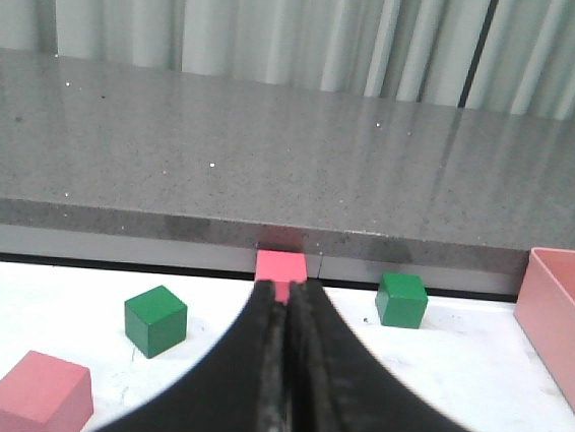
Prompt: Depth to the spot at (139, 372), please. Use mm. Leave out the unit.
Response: 523

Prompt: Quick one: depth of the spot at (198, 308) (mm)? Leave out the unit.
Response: 614

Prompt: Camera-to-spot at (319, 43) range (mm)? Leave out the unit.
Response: 1139

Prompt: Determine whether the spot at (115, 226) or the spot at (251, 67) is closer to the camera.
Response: spot at (115, 226)

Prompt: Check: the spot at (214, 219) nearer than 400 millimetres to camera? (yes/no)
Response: No.

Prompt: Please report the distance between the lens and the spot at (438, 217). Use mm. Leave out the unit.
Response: 692

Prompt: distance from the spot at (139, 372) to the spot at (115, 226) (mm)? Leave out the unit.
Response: 190

